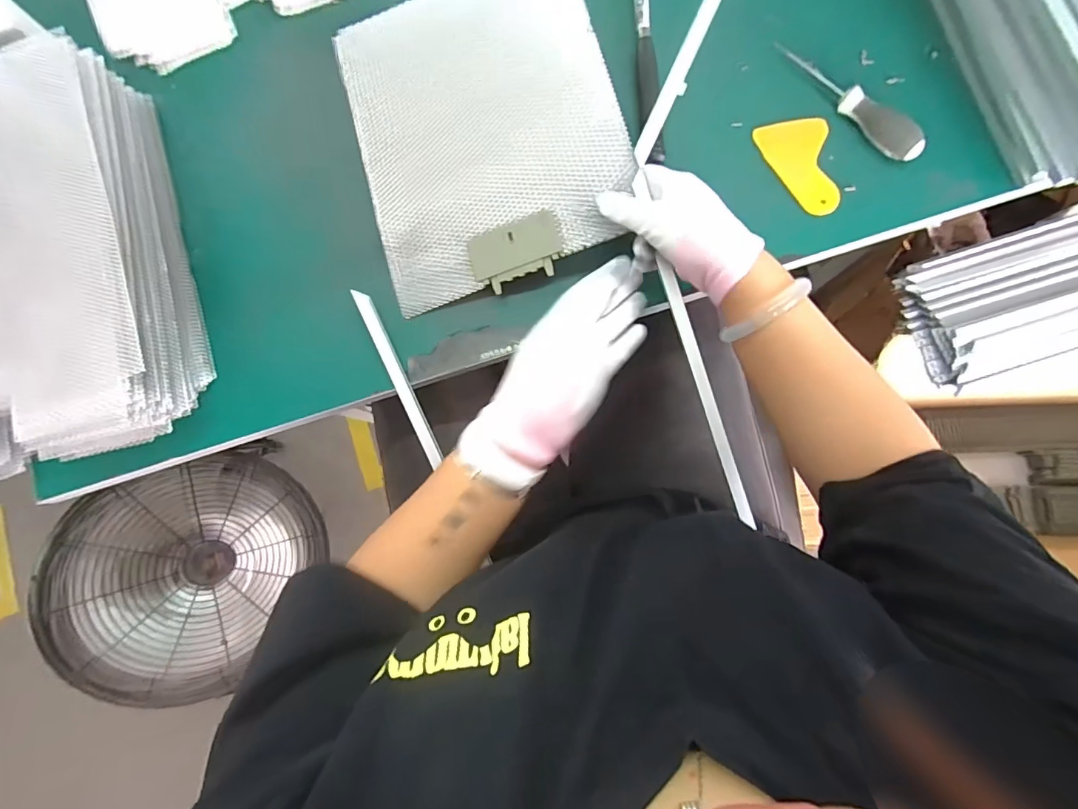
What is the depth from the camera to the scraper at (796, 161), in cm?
47.9
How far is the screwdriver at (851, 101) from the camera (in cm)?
46.5
